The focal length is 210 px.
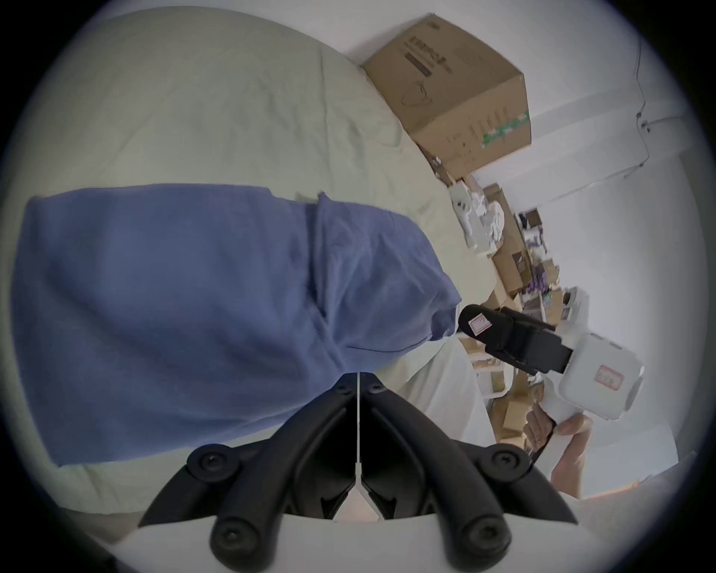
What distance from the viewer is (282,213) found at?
0.162 m

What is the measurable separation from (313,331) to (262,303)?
0.143 feet

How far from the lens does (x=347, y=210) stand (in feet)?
0.673

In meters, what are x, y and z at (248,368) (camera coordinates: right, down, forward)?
(-0.069, 0.051, 0.118)

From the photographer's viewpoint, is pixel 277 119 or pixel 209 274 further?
pixel 277 119

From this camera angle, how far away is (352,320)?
176mm

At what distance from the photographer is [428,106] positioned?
0.539 metres

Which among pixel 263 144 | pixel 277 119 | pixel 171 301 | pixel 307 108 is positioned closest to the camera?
pixel 171 301

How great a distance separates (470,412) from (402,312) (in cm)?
20.5

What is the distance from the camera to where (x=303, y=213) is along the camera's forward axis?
0.177 metres

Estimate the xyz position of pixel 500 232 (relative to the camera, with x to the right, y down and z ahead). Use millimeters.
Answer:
(861, -331, 1077)

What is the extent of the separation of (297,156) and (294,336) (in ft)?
0.645

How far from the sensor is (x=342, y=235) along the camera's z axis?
0.610 feet

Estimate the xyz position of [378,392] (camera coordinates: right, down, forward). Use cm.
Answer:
(0.9, 4.5, 8.4)

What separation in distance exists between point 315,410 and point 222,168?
195mm

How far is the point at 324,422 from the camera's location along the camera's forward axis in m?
0.066

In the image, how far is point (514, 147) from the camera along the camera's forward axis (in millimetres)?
695

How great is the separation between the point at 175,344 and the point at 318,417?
95 mm

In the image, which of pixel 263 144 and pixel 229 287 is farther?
pixel 263 144

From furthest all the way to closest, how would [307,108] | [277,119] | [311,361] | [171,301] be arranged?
[307,108] > [277,119] > [311,361] > [171,301]

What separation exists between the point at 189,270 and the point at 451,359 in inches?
13.81

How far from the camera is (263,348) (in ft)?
0.416

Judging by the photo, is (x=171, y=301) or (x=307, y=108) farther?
(x=307, y=108)
